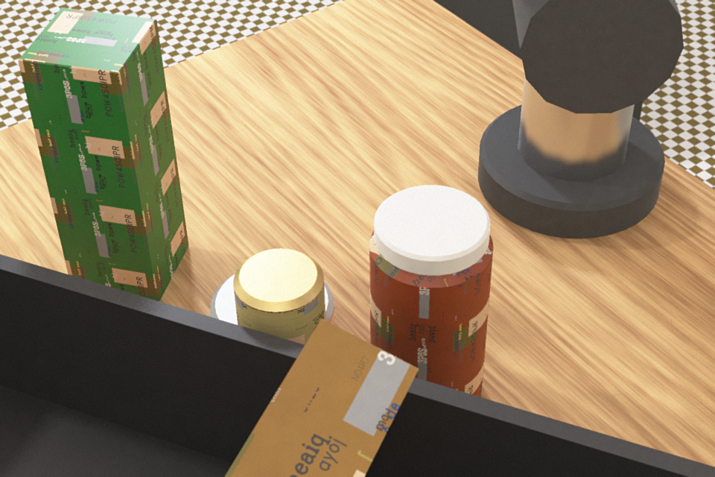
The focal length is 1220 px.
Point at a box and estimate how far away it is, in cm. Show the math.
Pixel: (108, 148)
Edge pixels: (42, 164), (174, 145)
Apparent size = sqrt((174 - 42)^2 + (164 - 145)^2) = 133 px
Real size ≈ 9.3 cm
Depth = focal length * real size / apparent size = 1220 * 9.3 / 133 = 85.3 cm
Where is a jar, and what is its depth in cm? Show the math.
Pixel: (433, 284)
Edge pixels: (370, 284), (489, 293)
Apparent size = sqrt((489 - 370)^2 + (293 - 284)^2) = 119 px
Real size ≈ 7.1 cm
Depth = focal length * real size / apparent size = 1220 * 7.1 / 119 = 72.8 cm
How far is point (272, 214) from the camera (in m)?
0.954
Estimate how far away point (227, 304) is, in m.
0.829
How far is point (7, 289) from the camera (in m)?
0.745
